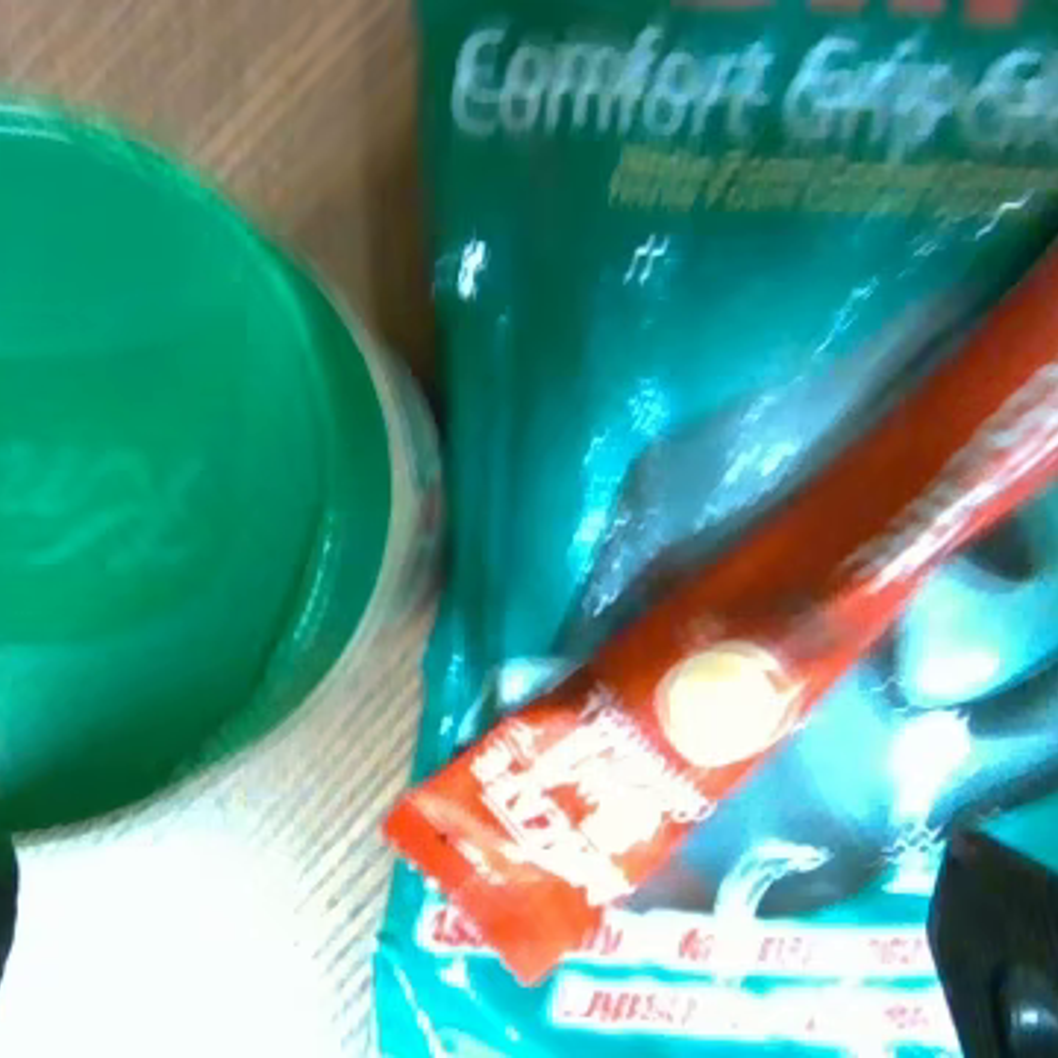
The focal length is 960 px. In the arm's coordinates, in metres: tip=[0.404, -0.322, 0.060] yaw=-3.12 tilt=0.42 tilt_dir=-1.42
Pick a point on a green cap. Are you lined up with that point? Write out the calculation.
Green cap: at (16, 445)
Going straight down, the gripper lands at: (489, 772)
Gap right in the image ≈ -0.033 m
Gap up in the image ≈ 0.041 m
Image right, in the arm's axes = (cos(yaw), sin(yaw)) = (cos(-3.12), sin(-3.12)) = (-1.000, -0.022)
Image up, in the arm's axes = (-sin(yaw), cos(yaw)) = (0.022, -1.000)
Move = gap right · image right + gap up · image up = -0.033 · (-1.000, -0.022) + 0.041 · (0.022, -1.000) = (0.034, -0.040) m
New position = tip + move = (0.404, -0.322) + (0.034, -0.040) = (0.438, -0.362) m
Distance to move = √(0.034² + (-0.040)²) = 0.052 m
Lined up (within 0.02 m)? 0.052 ≥ 0.02, so no
